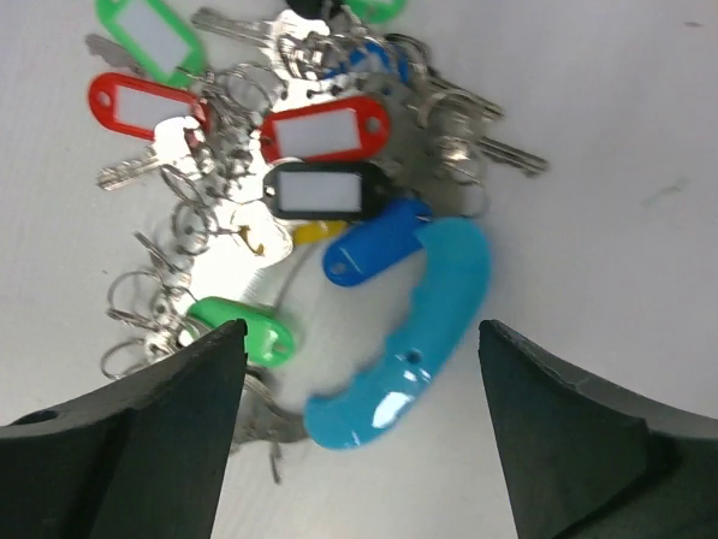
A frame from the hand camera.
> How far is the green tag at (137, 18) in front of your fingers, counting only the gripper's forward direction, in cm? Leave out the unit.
10.6
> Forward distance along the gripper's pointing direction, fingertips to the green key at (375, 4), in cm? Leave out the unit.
10.1
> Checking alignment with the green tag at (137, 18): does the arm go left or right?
left
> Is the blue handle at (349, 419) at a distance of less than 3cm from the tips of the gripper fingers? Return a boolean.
False
